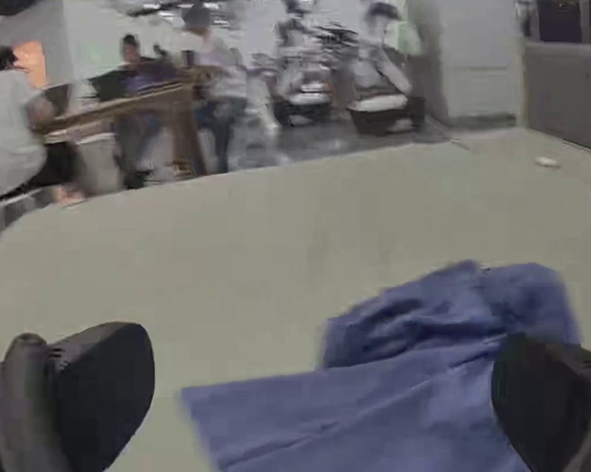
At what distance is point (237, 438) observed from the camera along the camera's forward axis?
0.996 ft

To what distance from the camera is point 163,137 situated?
232.1cm

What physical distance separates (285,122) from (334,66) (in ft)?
2.93

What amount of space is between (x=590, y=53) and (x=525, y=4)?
13.270 feet

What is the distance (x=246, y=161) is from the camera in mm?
2732

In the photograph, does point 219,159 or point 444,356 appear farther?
point 219,159

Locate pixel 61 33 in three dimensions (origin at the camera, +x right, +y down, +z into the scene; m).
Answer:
(-4.687, -3.627, 4.539)

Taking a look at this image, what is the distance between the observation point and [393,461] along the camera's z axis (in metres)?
0.26

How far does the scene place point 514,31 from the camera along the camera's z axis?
2.37m

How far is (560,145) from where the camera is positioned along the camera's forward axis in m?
0.85

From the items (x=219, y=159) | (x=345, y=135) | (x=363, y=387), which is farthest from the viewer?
(x=345, y=135)

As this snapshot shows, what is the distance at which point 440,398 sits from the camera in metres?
0.31

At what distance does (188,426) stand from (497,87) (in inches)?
142.45

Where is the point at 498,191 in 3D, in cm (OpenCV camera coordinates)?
(47.2, -8.9, 67.0)

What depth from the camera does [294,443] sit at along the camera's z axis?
0.29 m

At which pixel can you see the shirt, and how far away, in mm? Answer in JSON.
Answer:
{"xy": [396, 406], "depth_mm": 313}

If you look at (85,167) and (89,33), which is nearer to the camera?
(85,167)

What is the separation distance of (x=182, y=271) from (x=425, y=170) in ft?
2.16
